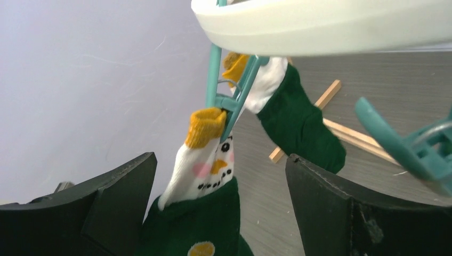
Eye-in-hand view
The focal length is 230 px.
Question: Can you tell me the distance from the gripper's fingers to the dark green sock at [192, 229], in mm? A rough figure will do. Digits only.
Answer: 48

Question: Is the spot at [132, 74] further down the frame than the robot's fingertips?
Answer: no

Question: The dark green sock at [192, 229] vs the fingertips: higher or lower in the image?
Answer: lower

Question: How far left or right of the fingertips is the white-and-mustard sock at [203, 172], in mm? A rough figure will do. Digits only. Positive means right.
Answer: -9

